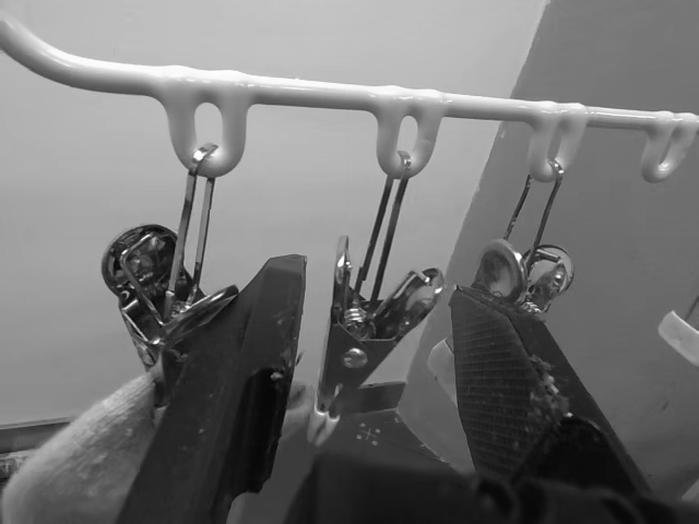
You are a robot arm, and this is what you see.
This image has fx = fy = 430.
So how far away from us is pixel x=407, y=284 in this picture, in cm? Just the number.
11.6

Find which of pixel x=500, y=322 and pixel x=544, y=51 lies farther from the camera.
pixel x=544, y=51

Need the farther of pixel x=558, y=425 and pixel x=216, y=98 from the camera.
pixel x=216, y=98

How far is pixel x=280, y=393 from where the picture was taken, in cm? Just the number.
6.3

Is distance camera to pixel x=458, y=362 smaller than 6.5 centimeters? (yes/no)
no

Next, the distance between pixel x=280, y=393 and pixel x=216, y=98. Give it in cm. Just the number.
6.6

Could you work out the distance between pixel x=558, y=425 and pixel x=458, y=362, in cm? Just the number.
3.4

